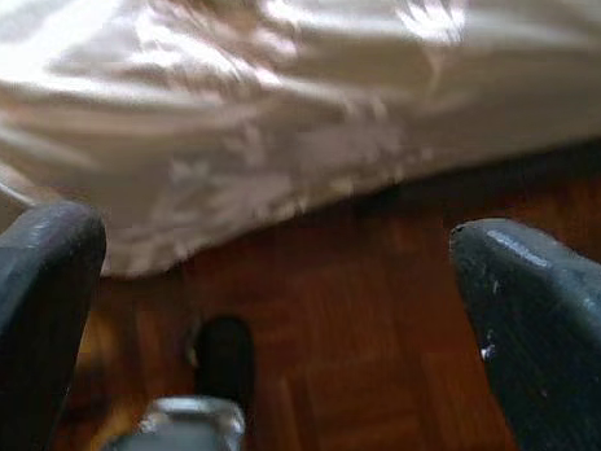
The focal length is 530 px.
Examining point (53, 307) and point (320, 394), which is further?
point (320, 394)

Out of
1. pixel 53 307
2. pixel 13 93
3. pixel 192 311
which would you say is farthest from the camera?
pixel 192 311

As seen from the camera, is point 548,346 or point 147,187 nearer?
point 548,346

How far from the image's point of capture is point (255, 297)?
699 mm

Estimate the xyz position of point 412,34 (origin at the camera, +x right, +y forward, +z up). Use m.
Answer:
(0.060, 0.282, 0.103)

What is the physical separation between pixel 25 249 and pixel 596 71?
363mm

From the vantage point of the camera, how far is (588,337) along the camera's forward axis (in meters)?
0.07

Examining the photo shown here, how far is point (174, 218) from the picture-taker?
1.129 ft

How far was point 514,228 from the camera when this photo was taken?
92 millimetres

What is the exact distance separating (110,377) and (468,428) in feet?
1.56

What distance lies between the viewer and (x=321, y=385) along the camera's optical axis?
69.9cm

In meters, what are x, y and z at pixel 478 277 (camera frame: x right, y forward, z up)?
(0.031, 0.095, -0.009)

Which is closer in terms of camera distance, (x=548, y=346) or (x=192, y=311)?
(x=548, y=346)

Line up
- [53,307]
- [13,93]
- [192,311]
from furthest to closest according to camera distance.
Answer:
[192,311]
[13,93]
[53,307]

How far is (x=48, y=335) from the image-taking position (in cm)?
7.2

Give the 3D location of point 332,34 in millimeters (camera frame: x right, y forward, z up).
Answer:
(17, 273, 101)

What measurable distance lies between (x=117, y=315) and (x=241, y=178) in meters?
0.44

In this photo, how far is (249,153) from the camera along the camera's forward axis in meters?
0.30

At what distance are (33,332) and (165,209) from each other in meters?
0.27

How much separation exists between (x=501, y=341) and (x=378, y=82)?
0.23m

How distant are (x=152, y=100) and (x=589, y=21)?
25.1cm

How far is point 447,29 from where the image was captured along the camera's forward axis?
28.6 cm

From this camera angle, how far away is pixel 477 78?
311 mm
